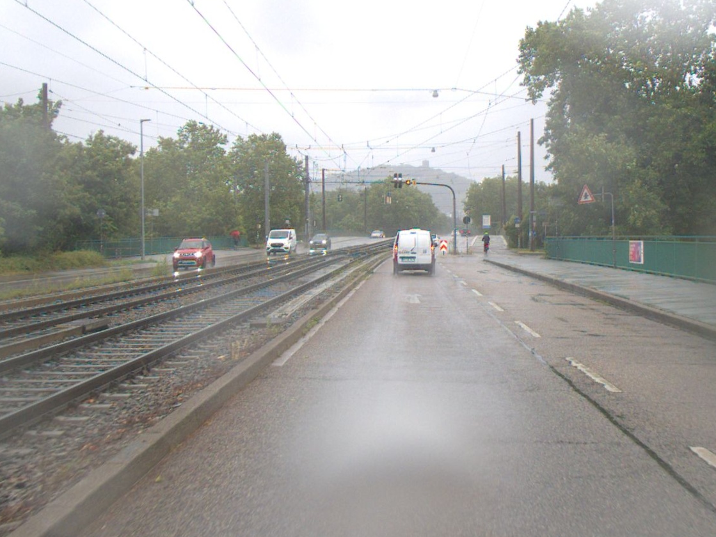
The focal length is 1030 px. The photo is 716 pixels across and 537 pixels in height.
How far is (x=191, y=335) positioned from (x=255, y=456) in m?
10.1

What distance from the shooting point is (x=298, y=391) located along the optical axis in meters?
10.3

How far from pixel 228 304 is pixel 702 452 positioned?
18.3 metres

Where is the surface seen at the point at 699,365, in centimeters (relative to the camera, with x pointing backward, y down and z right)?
(-1252, 114, 420)

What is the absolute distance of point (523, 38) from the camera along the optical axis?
2671 inches

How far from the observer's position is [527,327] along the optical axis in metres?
18.0

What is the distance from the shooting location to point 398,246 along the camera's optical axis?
1657 inches

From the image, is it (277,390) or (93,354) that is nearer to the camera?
(277,390)

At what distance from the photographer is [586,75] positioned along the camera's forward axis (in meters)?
64.1

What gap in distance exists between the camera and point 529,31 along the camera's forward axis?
68.2 meters

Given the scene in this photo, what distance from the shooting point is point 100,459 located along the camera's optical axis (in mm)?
6854

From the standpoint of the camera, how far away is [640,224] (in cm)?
5187

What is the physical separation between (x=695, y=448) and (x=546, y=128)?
188 ft

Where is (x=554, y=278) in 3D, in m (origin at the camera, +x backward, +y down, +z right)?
(-34.78, 0.31, 6.68)

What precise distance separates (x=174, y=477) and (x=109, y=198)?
6579 centimetres

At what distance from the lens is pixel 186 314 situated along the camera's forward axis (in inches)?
841

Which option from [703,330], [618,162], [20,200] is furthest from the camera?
[618,162]

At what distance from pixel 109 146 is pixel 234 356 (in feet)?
221

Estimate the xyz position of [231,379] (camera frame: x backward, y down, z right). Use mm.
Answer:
(-10258, 1032, -1229)

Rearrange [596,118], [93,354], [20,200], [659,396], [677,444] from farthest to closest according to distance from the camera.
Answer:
[596,118]
[20,200]
[93,354]
[659,396]
[677,444]

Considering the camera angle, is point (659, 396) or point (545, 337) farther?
point (545, 337)

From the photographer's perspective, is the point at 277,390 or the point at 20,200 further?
the point at 20,200

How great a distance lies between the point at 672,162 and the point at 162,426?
200ft
